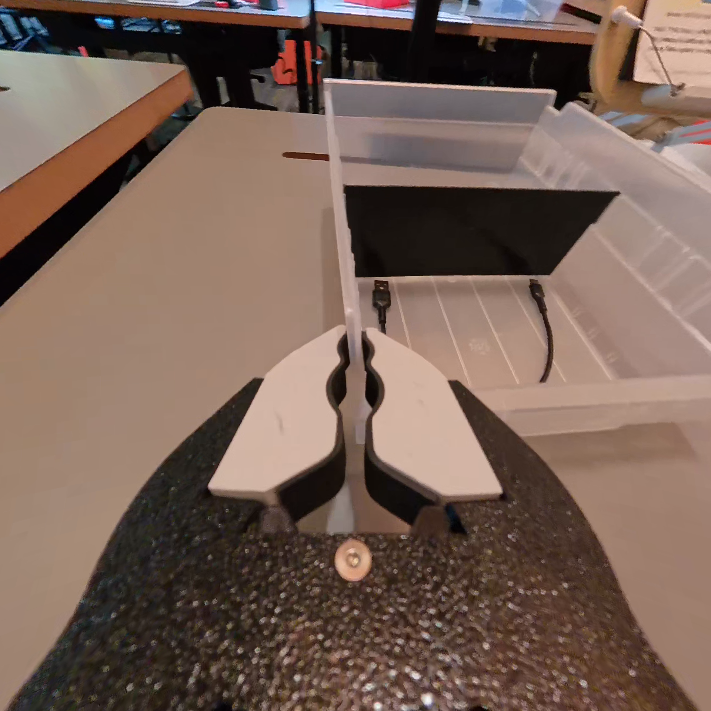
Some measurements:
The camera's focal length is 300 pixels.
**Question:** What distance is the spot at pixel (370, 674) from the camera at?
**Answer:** 0.04m

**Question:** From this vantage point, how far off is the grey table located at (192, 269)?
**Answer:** 0.26m

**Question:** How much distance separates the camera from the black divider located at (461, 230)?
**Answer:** 0.22m

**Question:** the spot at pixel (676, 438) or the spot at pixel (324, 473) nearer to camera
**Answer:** The spot at pixel (324, 473)

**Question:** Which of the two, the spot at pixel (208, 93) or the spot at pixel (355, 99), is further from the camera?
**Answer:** The spot at pixel (208, 93)

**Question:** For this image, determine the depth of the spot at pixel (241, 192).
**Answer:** 0.34m

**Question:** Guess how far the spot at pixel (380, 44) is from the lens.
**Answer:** 1.25m

